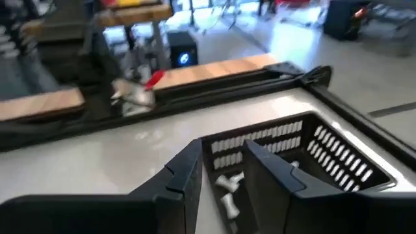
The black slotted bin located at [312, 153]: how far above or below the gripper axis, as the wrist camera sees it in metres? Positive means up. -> -0.081
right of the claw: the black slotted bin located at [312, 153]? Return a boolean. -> true
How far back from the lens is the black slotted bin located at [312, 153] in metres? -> 0.263
